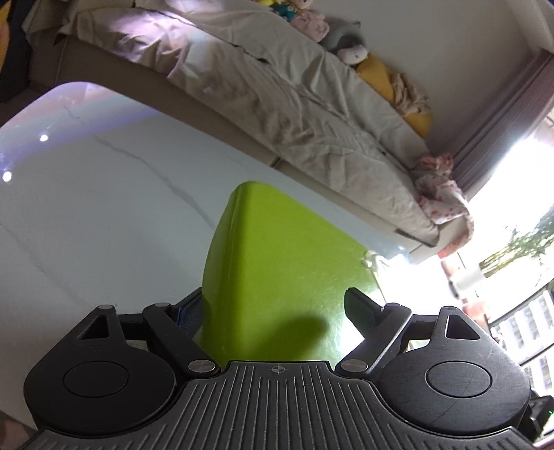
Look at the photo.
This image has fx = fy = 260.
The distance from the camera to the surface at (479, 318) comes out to 216.8cm.
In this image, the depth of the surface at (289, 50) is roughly 121.0cm.
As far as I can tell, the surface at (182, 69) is 72.5cm from the camera.
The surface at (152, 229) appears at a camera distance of 32.5cm.
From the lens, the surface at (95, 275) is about 23.7cm away.
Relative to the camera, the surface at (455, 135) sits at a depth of 171.0cm.
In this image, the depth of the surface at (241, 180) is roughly 51.5cm.
